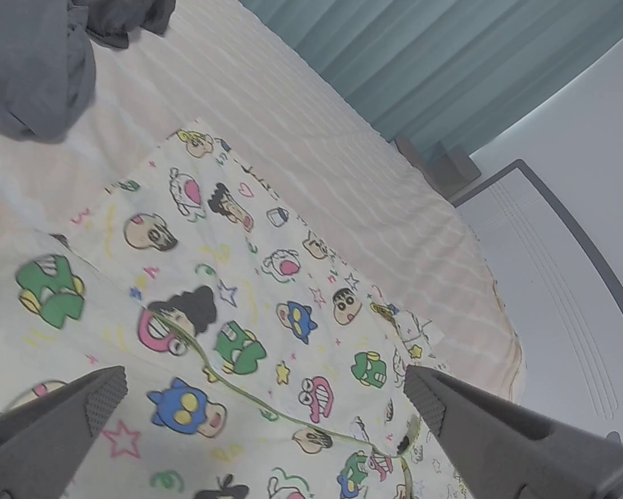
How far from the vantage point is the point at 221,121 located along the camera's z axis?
38.5 centimetres

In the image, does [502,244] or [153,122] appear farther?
[502,244]

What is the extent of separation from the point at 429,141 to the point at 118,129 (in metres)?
1.699

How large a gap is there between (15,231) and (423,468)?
0.506 metres

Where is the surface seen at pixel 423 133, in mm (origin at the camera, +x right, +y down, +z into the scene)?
(645, -640, 1575)

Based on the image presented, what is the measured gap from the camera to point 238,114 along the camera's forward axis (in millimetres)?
433

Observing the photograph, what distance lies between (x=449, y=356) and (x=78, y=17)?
0.780 meters

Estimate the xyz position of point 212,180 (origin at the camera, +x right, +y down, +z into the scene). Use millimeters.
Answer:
(-108, -75, 308)

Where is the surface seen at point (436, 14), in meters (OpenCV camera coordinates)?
(0.629, -1.074, 1.110)

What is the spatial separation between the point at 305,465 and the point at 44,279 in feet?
0.780

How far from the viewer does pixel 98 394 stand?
0.068 meters

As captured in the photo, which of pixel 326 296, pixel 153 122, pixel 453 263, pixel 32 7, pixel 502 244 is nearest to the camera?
pixel 32 7

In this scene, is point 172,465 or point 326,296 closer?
point 172,465

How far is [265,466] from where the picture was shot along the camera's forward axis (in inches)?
7.82

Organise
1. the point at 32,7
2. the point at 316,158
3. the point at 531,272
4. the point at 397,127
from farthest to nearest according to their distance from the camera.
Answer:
the point at 397,127 > the point at 531,272 > the point at 316,158 > the point at 32,7

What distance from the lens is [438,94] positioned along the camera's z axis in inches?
55.33

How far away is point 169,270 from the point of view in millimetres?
210

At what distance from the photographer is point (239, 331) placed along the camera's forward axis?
0.241 metres

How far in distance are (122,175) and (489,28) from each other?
1.708 m

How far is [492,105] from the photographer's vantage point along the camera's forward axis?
4.649 ft

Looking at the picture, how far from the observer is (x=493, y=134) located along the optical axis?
1514mm

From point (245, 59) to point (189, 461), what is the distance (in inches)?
28.65

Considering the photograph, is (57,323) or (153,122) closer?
(57,323)
